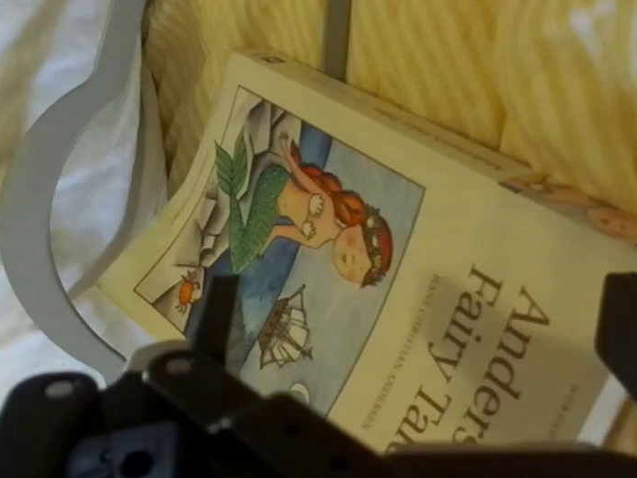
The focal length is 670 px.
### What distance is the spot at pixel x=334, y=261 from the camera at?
Approx. 9.2 in.

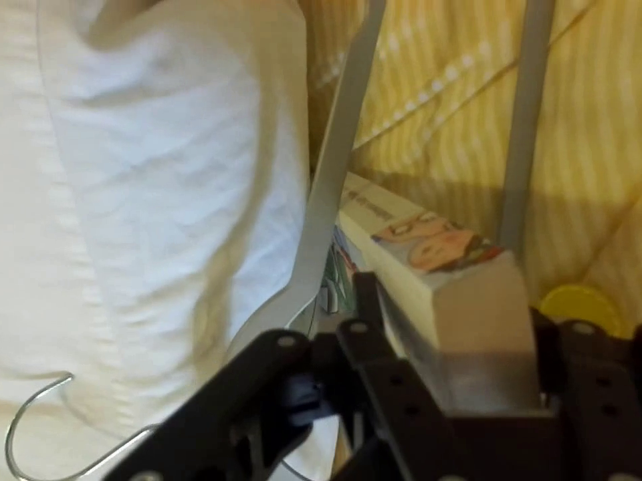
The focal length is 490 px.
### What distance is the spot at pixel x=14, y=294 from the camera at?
Approx. 7.6 in.

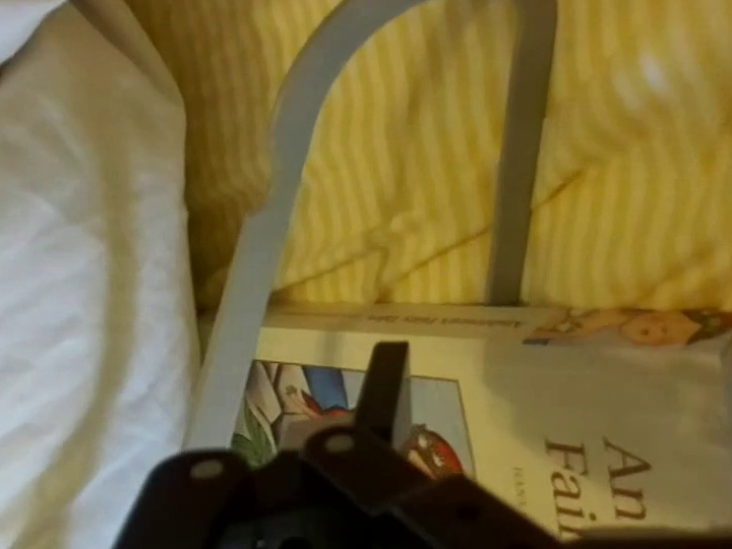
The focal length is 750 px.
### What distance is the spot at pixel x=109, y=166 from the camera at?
Approx. 8.3 in.

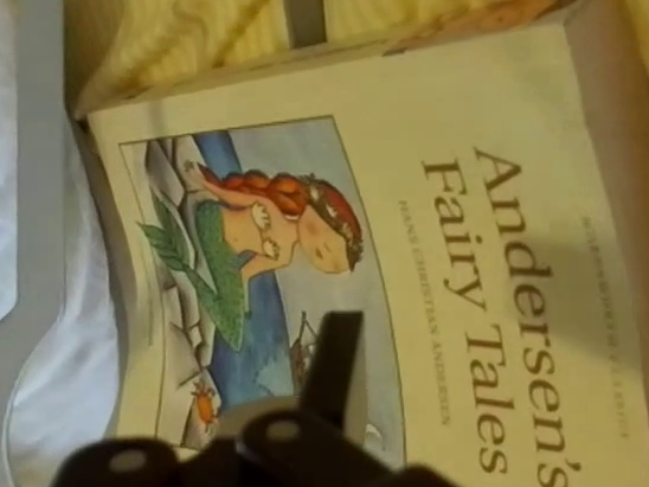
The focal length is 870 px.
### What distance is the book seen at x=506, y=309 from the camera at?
Approx. 7.6 in.

